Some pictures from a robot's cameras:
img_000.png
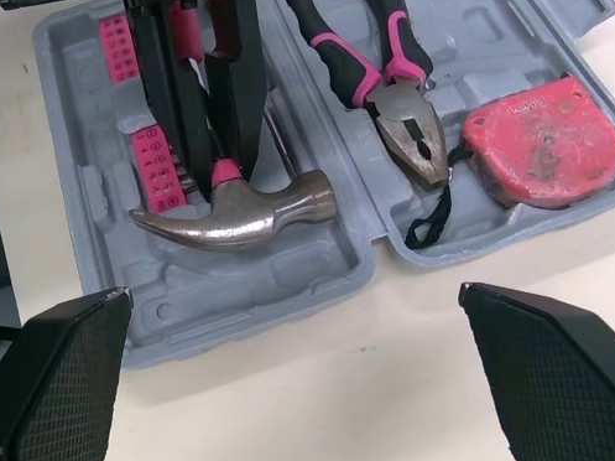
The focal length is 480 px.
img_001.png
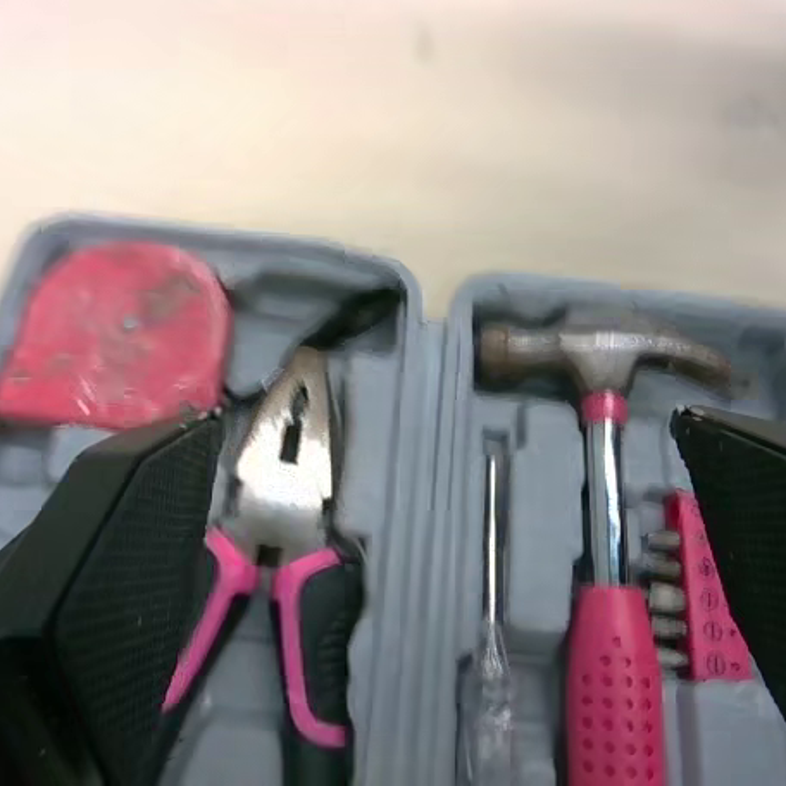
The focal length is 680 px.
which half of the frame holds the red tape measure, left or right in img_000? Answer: right
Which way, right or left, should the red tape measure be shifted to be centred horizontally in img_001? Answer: right
